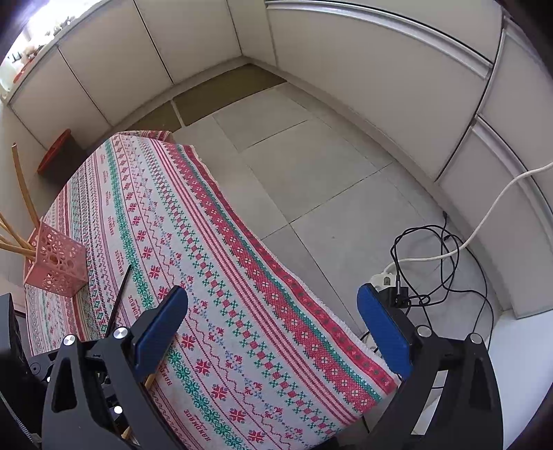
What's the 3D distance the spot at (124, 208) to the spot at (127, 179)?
6.7 centimetres
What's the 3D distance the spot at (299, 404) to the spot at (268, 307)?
9.5 centimetres
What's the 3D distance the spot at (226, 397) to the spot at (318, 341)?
10.0 centimetres
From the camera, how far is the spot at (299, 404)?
13.4 centimetres
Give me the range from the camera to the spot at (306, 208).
51.4 centimetres
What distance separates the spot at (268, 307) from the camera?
17.8 centimetres
